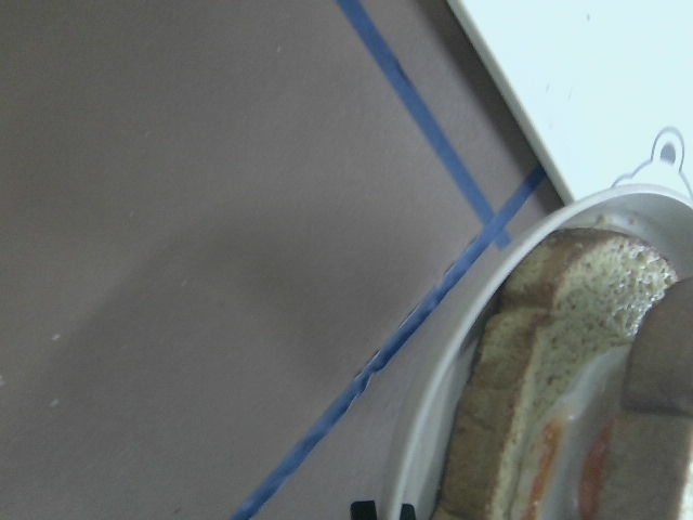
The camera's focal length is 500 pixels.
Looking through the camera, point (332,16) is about twenty-three centimetres away.
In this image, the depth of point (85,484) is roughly twenty-one centimetres.
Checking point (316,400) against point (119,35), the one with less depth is point (119,35).
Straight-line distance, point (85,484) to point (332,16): twenty-three centimetres.
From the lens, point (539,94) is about twenty-eight centimetres away.
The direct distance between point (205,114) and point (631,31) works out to twenty-seven centimetres.
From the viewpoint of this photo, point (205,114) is twenty-one centimetres away.
